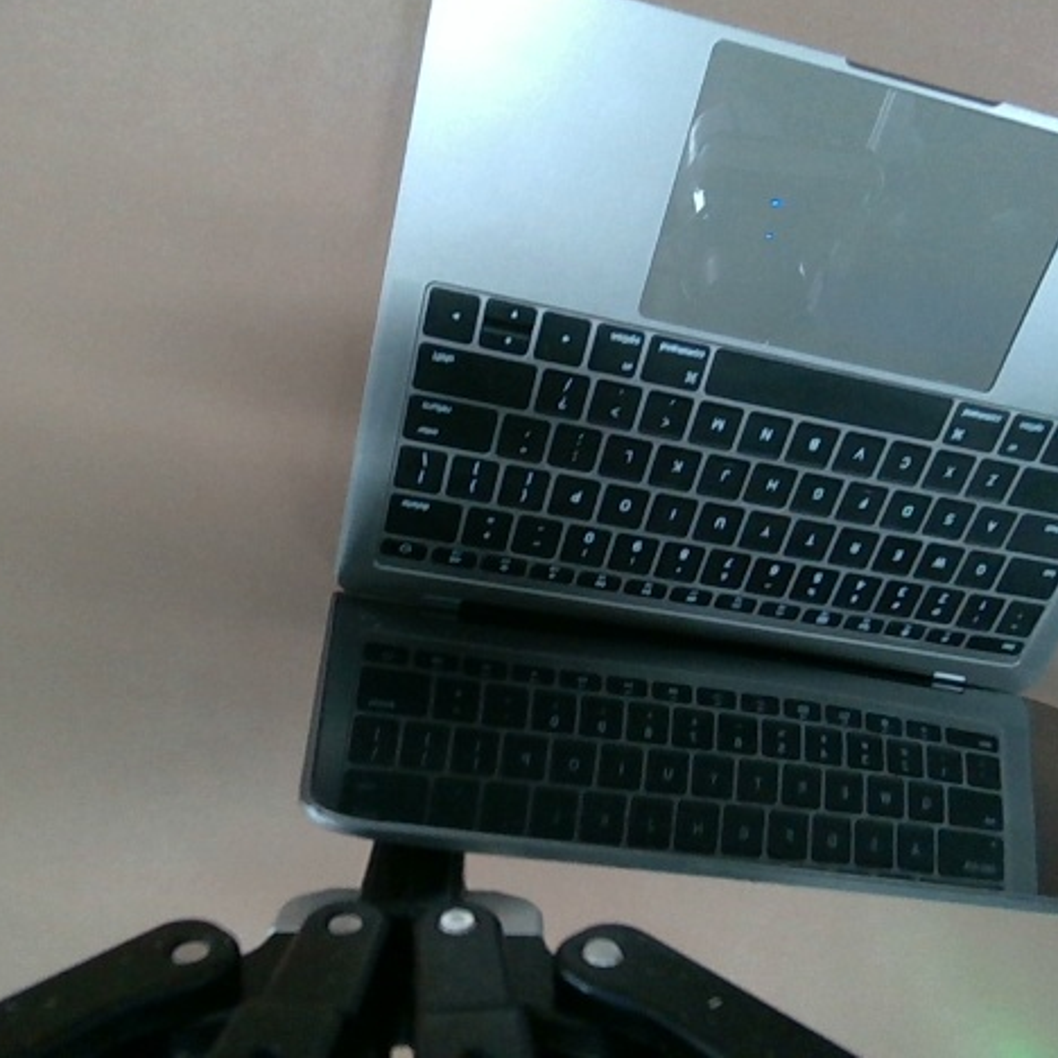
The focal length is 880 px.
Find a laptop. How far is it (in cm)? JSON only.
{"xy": [778, 389], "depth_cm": 31.0}
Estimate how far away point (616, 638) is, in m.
0.342
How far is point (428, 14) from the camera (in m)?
0.258
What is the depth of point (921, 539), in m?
0.341
